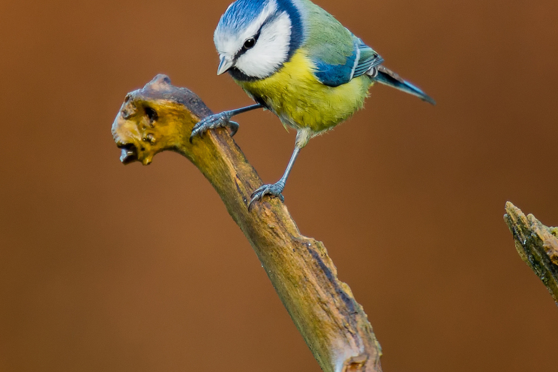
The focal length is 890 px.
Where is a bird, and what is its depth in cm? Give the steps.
Location: (296, 67)
Edges: (215, 30), (435, 103)
Span in pixels = √((435 − 215)² + (103 − 30)²) = 232 px
Actual span ≈ 10.0 cm
Depth = focal length × actual span ÷ span in pixels = 890 × 10.0 ÷ 232 = 38.4 cm
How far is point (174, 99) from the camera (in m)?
0.37
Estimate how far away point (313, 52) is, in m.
0.39
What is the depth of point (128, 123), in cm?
35.9
